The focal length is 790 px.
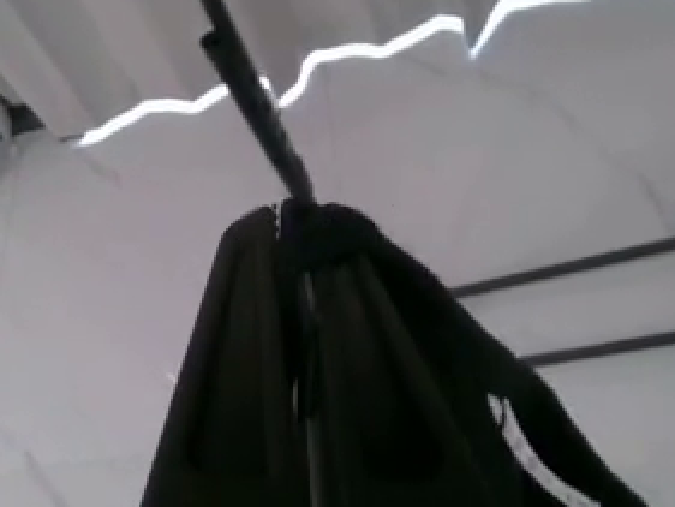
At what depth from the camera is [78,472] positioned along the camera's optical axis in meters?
1.381

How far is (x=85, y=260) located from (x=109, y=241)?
0.066 meters

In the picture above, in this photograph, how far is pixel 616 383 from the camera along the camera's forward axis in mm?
1246

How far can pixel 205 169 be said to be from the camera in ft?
5.478

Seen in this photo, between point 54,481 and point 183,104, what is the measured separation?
0.882 meters

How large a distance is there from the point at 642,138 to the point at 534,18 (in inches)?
14.40

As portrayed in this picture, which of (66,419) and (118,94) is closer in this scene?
(66,419)

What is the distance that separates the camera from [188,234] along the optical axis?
1.594 m

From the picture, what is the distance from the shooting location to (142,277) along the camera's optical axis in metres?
1.567

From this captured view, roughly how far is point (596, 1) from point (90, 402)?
1.274 meters

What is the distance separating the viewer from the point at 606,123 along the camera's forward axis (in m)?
1.490

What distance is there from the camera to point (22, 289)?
1.628m

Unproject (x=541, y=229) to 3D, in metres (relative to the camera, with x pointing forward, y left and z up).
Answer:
(1.414, -0.346, 0.040)

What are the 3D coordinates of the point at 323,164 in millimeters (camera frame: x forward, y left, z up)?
(1578, 32, 177)

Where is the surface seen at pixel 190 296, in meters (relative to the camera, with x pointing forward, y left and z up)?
(1.490, 0.284, -0.085)

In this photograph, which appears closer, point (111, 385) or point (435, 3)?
point (111, 385)

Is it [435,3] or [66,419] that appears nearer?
[66,419]

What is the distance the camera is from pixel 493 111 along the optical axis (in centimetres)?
156.6

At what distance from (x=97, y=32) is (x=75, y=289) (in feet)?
1.819

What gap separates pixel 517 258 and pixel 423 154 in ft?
0.951

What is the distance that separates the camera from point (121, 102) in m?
1.779
